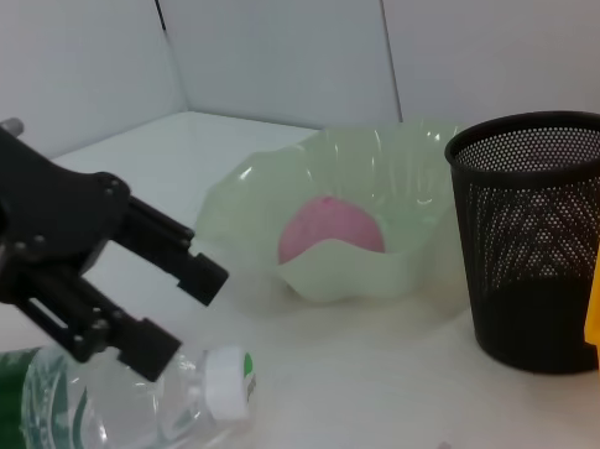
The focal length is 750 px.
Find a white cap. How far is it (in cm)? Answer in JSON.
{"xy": [230, 381], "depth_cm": 34.9}
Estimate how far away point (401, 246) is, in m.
0.506
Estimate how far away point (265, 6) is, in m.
0.810
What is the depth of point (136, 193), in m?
0.727
